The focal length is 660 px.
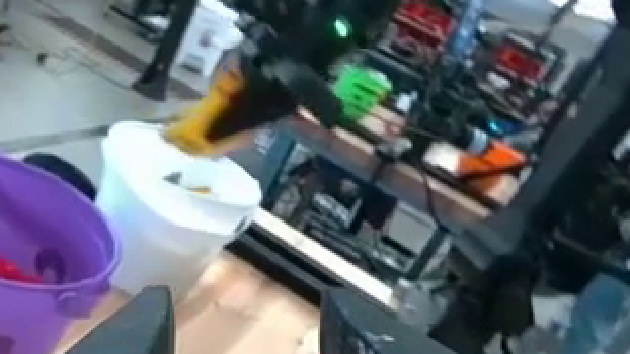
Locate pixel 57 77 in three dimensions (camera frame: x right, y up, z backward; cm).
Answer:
(-162.9, 63.6, -397.7)

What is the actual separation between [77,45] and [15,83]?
1212 mm

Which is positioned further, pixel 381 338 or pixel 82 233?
pixel 82 233

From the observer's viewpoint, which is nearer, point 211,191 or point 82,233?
point 82,233

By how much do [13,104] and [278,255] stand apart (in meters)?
2.926

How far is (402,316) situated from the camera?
2.493 ft

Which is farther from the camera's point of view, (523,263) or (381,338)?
(523,263)

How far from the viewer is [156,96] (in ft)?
14.809

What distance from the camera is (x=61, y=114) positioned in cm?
341.6

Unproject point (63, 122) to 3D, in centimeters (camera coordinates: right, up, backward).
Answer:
(-133.3, 29.6, -333.2)

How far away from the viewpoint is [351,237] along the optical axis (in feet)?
10.447

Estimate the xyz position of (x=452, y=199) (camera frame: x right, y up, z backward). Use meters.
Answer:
(0.333, -0.058, -1.733)

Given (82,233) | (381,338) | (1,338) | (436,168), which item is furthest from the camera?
(436,168)

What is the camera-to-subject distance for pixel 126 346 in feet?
0.250

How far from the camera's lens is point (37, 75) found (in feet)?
12.594

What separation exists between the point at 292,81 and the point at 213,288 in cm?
27.7

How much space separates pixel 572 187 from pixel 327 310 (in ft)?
1.993

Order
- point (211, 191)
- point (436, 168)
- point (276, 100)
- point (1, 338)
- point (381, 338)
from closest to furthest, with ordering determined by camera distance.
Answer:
1. point (381, 338)
2. point (1, 338)
3. point (276, 100)
4. point (211, 191)
5. point (436, 168)

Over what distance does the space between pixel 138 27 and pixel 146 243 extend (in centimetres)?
483.6

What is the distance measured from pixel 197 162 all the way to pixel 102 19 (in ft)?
15.758

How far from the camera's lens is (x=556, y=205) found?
0.667 m

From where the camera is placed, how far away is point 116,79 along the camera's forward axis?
14.447 ft

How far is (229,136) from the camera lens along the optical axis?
0.542 metres
